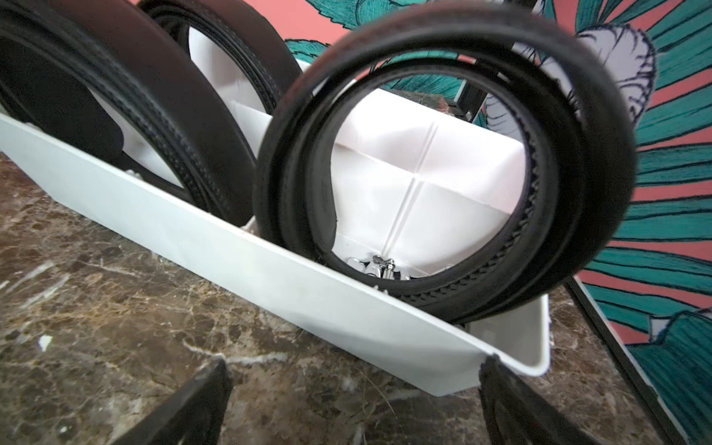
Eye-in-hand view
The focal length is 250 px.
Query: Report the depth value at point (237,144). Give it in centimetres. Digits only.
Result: 13.8
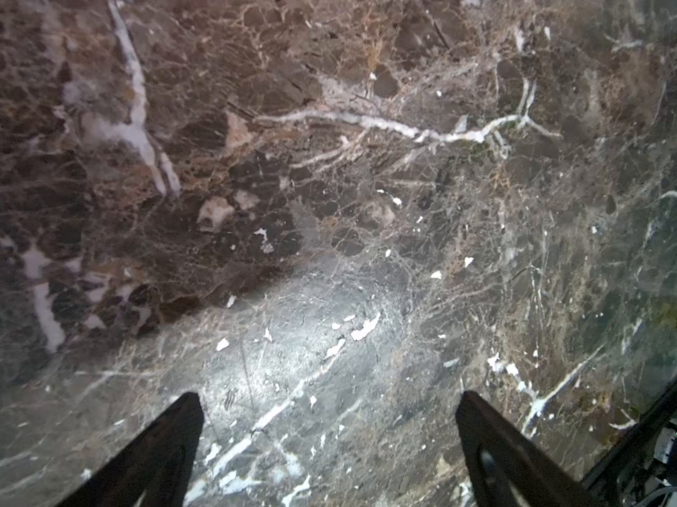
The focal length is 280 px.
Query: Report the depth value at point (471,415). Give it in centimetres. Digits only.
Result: 9.1
